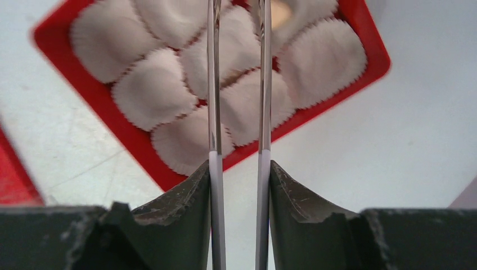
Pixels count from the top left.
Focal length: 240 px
With respect to the picture, does the red box located at (135, 148) head down or up to reach the paper cups?
up
Horizontally in the frame, is the hand to the right or left of the paper cups?
right
Which sideways direction should the gripper take to stay clear of the red box located at (135, 148)?
right
